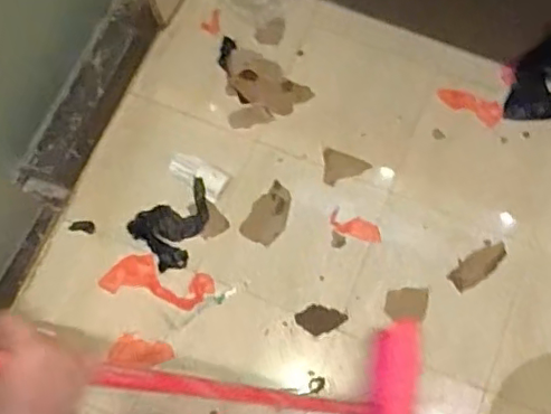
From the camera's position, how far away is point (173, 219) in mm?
1309

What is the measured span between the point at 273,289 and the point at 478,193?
46.2cm

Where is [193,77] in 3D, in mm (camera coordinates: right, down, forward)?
(-172, -274, 1385)

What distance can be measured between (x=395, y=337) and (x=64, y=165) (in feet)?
2.363

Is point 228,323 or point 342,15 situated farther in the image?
point 342,15

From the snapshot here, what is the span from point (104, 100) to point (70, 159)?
0.135 m

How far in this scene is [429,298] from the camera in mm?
1257

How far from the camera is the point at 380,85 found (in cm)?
136.9

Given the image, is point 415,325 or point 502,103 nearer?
point 415,325

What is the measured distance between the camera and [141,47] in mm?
1357

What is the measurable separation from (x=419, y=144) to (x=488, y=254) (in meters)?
0.264

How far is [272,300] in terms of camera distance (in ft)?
4.170

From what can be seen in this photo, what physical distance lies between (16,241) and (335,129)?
654 mm

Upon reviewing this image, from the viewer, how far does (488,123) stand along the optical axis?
1341 millimetres

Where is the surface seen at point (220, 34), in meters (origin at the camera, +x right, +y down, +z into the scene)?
(-0.120, -0.382, 1.437)

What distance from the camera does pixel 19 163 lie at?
1.251 meters

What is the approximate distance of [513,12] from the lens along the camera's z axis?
1351 millimetres

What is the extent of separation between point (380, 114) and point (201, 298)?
20.60 inches

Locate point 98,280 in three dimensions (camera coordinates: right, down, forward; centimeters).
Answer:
(-33.6, 14.0, 126.4)

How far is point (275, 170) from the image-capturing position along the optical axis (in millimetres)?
1332
